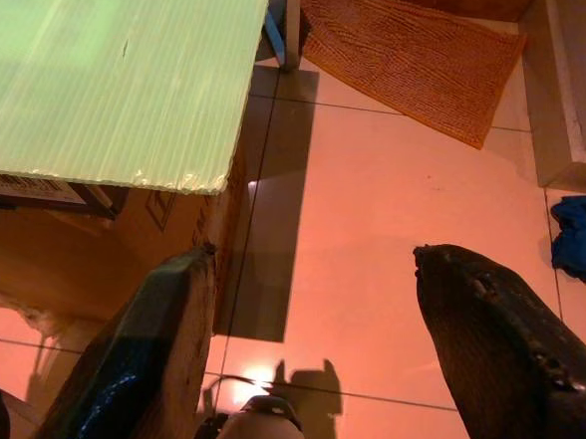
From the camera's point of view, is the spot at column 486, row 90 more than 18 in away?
Yes.
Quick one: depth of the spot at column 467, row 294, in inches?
3.0
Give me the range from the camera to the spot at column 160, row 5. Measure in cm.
18.1
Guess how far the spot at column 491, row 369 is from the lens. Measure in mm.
69
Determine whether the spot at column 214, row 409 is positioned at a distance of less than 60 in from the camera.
Yes.
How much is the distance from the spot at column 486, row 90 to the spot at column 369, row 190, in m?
0.372
